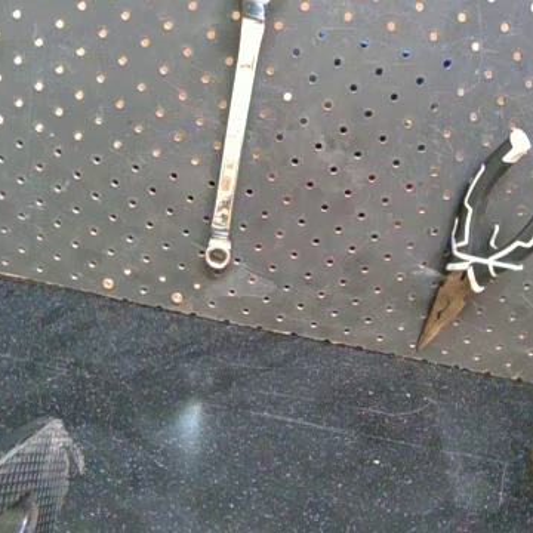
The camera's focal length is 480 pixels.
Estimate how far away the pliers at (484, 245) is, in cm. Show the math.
Actual span ≈ 5.2 cm
Edge pixels: (453, 223), (519, 270)
Span in pixels = sqrt((519 - 453)^2 + (270 - 223)^2) = 81 px
Depth = focal length * actual span / span in pixels = 480 * 5.2 / 81 = 30.8 cm
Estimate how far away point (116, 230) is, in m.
0.345
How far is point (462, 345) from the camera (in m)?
0.370
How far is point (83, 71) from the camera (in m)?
0.300
